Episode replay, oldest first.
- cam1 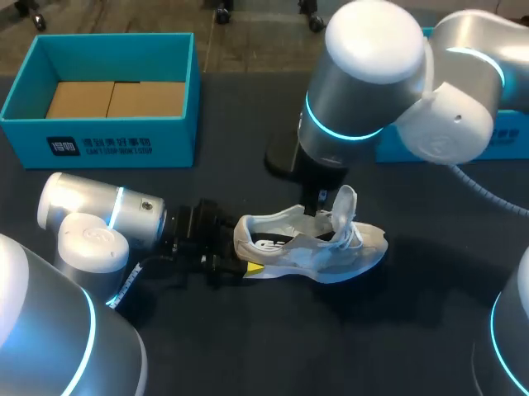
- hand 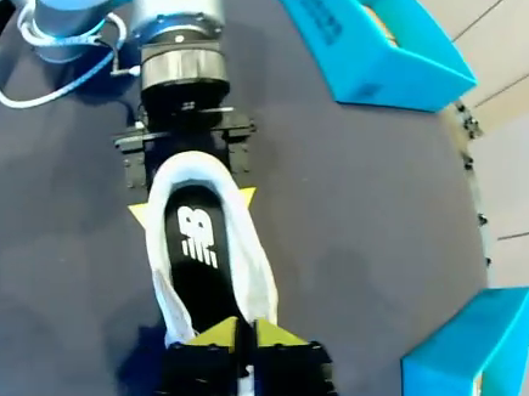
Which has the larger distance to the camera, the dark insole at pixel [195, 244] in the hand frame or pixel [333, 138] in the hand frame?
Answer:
Pixel [333, 138] in the hand frame.
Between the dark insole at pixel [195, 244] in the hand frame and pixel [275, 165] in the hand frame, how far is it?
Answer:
About 5.7 inches.
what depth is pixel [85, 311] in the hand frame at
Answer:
About 8.3 inches.
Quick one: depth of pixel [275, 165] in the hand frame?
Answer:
About 12.4 inches.
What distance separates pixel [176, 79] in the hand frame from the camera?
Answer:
About 5.7 inches.
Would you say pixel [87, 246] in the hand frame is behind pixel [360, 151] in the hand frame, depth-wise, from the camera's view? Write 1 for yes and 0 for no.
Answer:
0
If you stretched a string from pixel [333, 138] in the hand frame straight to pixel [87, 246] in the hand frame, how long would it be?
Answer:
About 13.7 inches.
